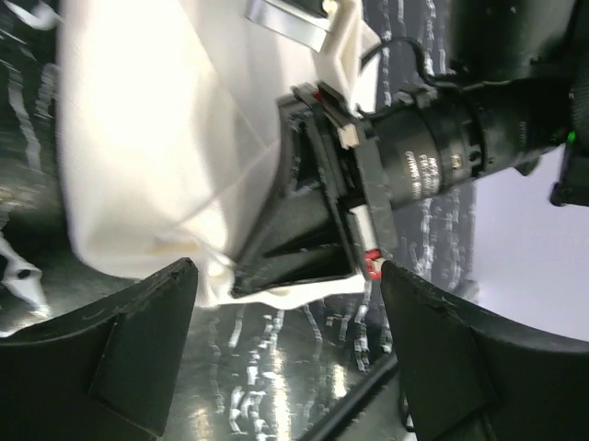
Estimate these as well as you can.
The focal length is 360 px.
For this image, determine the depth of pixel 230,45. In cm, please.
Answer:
22.0 centimeters from the camera.
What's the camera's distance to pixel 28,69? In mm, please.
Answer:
Pixel 28,69 sits about 146 millimeters away.
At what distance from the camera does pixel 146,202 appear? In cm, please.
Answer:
About 18.8 centimeters.
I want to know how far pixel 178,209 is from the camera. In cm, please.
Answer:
That's 20.1 centimeters.
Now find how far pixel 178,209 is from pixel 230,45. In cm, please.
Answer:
Close to 10.7 centimeters.
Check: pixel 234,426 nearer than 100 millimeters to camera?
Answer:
no
